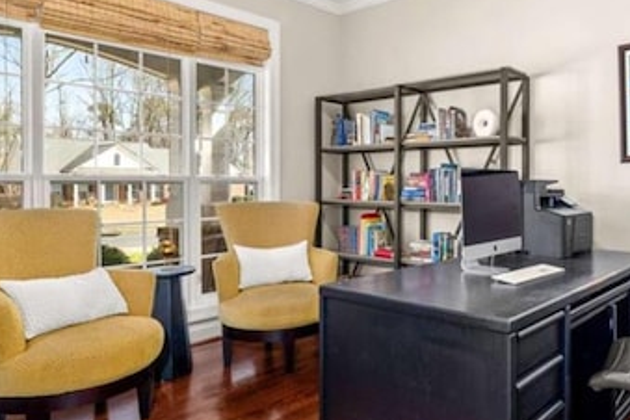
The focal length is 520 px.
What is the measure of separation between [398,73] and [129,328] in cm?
269

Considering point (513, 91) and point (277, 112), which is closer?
point (513, 91)

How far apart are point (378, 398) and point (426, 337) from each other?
0.32 m

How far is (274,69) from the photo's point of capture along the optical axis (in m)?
4.15

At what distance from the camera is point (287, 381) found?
3047mm

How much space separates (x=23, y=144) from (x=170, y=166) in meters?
0.84

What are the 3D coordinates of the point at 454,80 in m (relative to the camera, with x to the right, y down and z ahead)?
(0.96, -0.89, 3.43)

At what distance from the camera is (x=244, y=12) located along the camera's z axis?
395cm

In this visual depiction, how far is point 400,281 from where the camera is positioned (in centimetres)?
199

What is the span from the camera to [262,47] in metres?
4.01

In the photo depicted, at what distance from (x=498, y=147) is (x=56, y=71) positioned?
271cm

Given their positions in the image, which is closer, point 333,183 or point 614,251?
point 614,251

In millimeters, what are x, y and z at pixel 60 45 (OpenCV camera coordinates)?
(-1423, -960, 3334)

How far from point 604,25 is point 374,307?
7.87 feet

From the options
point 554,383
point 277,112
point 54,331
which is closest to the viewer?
point 554,383

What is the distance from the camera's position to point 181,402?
287cm

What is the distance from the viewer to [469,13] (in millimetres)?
3618

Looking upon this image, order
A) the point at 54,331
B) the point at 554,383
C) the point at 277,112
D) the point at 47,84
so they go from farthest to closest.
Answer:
the point at 277,112 → the point at 47,84 → the point at 54,331 → the point at 554,383

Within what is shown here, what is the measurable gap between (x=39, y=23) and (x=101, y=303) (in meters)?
1.59

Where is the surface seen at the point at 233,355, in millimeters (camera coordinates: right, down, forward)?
(-476, 917, 3510)

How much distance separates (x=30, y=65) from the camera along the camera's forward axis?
10.5 ft

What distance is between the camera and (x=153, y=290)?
9.64 ft

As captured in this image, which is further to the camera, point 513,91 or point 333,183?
point 333,183
